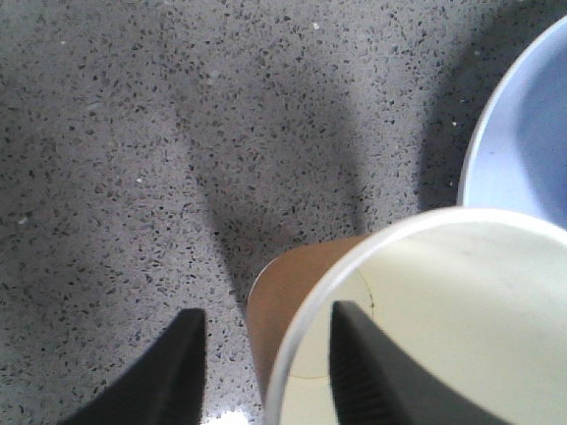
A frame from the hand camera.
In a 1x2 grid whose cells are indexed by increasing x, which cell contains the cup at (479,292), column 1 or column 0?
column 1
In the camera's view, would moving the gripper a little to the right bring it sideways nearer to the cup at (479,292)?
yes
